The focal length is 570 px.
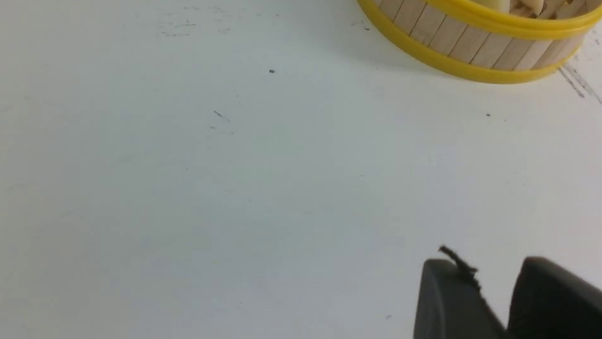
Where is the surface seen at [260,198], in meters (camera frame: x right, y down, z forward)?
(-0.026, 0.019, 0.378)

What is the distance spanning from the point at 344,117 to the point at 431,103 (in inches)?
3.06

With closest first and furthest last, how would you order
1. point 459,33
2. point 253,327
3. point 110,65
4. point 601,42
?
point 253,327, point 110,65, point 459,33, point 601,42

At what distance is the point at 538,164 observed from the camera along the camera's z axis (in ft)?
1.49

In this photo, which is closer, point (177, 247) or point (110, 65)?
point (177, 247)

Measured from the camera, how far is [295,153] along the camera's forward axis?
1.330 feet

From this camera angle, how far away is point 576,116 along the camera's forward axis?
19.51 inches

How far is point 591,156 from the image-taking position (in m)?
0.47

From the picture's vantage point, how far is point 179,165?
378mm

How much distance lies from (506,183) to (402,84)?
110 mm

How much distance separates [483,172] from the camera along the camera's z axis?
1.432ft

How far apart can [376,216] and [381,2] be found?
0.20 m

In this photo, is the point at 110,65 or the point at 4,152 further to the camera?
the point at 110,65

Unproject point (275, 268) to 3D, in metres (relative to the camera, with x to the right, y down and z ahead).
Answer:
(-0.016, 0.061, 0.354)

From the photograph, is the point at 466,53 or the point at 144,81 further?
the point at 466,53

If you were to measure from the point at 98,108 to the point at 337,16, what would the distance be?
0.728 feet

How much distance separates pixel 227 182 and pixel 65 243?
107 mm

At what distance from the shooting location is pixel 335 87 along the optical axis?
1.476 ft

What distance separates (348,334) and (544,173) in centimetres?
21.3

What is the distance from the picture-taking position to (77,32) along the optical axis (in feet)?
1.38

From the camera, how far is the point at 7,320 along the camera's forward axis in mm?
300

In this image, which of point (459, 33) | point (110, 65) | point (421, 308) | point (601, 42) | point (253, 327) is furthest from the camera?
point (601, 42)

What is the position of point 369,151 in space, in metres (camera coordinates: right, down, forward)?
(0.050, -0.013, 0.422)
